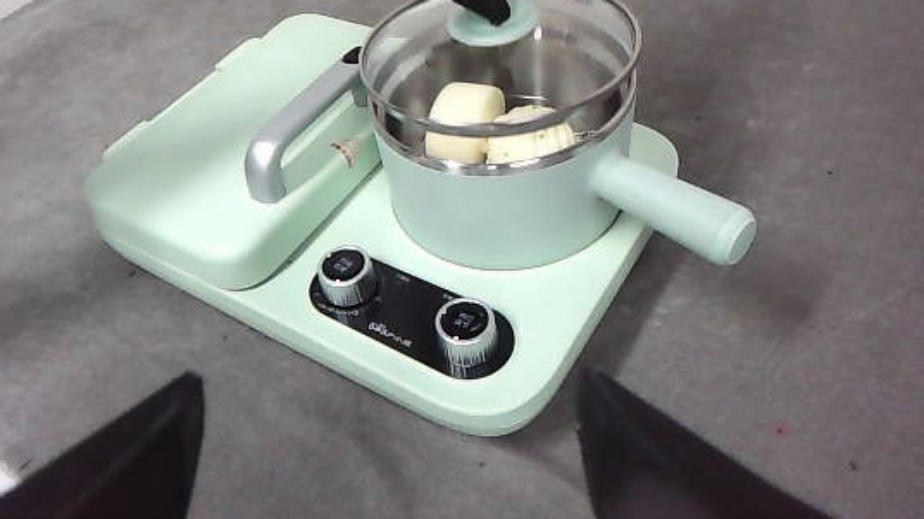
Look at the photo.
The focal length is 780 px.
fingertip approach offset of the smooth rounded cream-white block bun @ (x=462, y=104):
36.1 centimeters
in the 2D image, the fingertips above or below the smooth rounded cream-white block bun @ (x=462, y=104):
Below
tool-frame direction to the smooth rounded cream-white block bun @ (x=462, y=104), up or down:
Down
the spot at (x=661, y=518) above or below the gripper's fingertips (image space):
Below
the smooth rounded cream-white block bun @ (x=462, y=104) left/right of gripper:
Right
